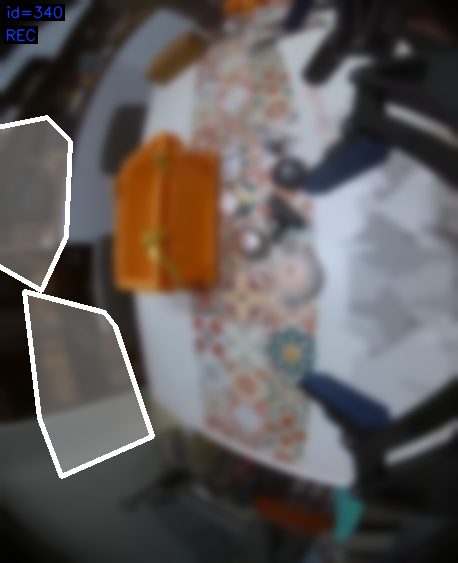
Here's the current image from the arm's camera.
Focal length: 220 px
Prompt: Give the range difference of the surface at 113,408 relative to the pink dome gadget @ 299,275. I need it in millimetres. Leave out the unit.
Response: 909

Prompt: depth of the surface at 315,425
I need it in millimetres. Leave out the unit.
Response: 323

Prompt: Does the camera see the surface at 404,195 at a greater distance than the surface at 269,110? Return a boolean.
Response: false

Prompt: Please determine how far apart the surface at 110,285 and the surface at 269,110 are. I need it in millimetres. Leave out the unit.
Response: 718

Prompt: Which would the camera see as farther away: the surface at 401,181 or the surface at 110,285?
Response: surface at 110,285

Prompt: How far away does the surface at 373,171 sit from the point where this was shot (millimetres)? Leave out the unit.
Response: 241

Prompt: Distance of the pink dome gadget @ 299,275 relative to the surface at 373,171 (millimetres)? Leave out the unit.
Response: 196

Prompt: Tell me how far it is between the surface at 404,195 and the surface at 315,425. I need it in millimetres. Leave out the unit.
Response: 411

